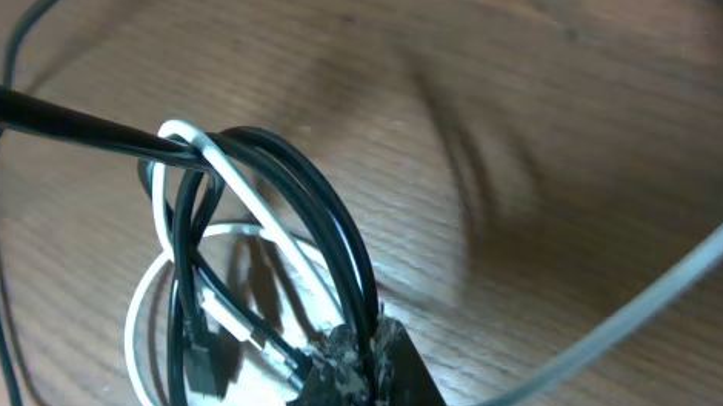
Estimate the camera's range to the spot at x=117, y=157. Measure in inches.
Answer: 6.7 inches
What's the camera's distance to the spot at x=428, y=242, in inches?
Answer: 5.6 inches
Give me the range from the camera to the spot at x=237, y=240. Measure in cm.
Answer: 15.8 centimeters
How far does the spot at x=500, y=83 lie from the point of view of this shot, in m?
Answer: 0.140 meters
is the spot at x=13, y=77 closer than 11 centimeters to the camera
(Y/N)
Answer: N
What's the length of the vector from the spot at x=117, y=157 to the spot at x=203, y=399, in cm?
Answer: 8.6 centimeters
